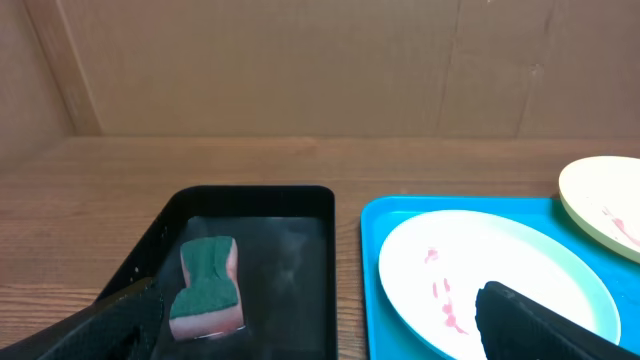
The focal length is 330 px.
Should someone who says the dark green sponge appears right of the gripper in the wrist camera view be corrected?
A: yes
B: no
A
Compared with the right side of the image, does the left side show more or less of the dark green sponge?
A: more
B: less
A
